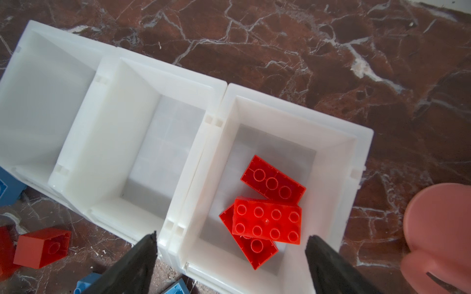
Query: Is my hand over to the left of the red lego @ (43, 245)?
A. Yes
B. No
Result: B.
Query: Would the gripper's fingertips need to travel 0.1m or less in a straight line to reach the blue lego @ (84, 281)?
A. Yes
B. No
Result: B.
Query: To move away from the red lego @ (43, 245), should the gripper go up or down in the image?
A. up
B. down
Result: A.
